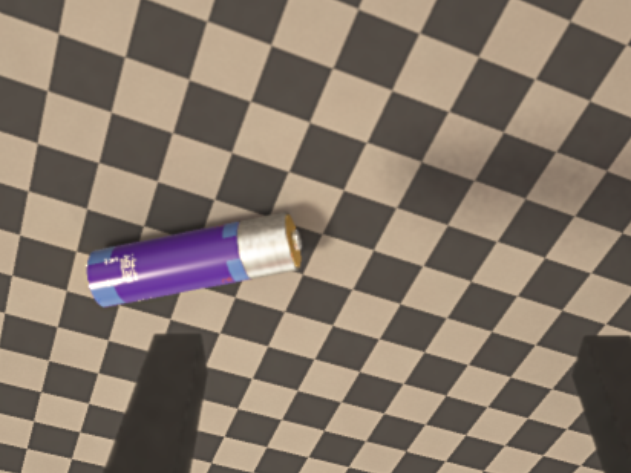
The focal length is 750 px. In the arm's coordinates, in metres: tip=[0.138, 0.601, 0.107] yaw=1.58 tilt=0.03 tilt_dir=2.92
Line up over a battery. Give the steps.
Battery: at (195, 259)
Spot straight below the gripper: (371, 151)
Gap right in the picture ≈ -0.041 m
Gap up in the picture ≈ -0.022 m
Picture right, in the arm's axes = (cos(yaw), sin(yaw)) = (cos(1.58), sin(1.58)) = (-0.009, 1.000)
Picture up, in the arm's axes = (-sin(yaw), cos(yaw)) = (-1.000, -0.009)
Move = gap right · picture right + gap up · picture up = -0.041 · (-0.009, 1.000) + (-0.022) · (-1.000, -0.009) = (0.022, -0.041) m
New position = tip + move = (0.138, 0.601) + (0.022, -0.041) = (0.160, 0.560) m
Length of the move = √(0.022² + (-0.041)²) = 0.047 m
Already lined up (within 0.02 m)? 0.047 ≥ 0.02, so no
